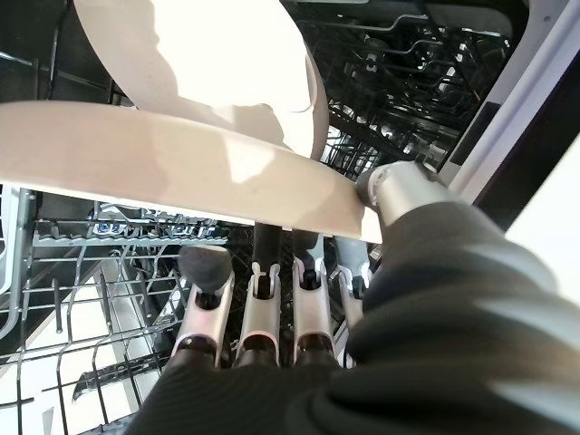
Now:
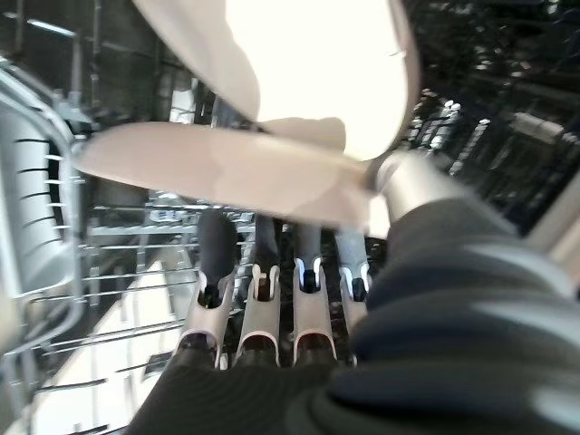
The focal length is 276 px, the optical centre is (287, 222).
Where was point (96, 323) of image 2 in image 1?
[26, 339]
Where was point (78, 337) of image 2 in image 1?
[5, 353]
